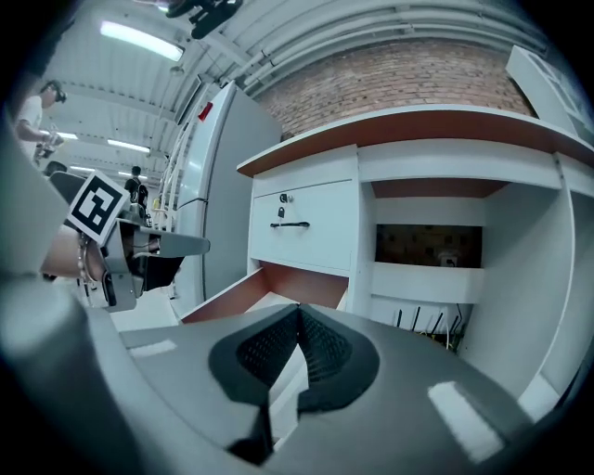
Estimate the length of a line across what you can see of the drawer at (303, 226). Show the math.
Physical span ≈ 17.4 cm
Edges: (302, 264), (305, 188)
Span in pixels = √((305 − 302)² + (264 − 188)²) = 76 px
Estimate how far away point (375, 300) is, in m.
0.626
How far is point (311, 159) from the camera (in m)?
0.308
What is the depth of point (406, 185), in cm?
42.0
